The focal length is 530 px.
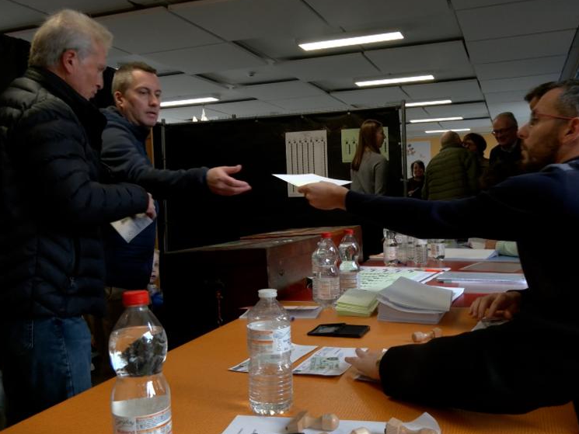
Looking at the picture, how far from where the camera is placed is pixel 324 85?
7.73 metres

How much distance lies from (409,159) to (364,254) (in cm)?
1108

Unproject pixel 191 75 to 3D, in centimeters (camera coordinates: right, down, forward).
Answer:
(-120, -174, 661)

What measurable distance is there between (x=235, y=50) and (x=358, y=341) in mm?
4779

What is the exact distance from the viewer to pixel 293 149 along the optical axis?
4045 mm

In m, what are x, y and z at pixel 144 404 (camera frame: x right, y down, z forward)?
(-0.21, 0.28, 0.78)

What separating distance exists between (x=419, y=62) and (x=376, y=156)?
3313 millimetres

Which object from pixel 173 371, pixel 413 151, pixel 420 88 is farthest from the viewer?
pixel 413 151

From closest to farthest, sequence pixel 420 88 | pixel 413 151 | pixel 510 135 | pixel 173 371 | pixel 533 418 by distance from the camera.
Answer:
pixel 533 418
pixel 173 371
pixel 510 135
pixel 420 88
pixel 413 151

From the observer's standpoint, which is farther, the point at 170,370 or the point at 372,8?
the point at 372,8

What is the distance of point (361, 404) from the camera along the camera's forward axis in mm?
929

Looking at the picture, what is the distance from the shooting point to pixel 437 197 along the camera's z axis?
5.04m

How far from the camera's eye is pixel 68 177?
1370 millimetres

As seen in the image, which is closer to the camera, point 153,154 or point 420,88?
point 153,154

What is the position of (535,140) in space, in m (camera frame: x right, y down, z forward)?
(0.71, -0.22, 1.52)

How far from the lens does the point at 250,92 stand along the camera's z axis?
7.81 meters

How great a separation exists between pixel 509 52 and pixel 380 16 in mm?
2078

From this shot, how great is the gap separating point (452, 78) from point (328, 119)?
4.31 m

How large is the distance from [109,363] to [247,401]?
2.34 meters

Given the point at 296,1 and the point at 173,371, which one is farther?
the point at 296,1

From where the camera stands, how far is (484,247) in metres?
3.35

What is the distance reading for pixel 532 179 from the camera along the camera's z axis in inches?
51.2

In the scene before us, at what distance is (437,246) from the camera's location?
2801mm
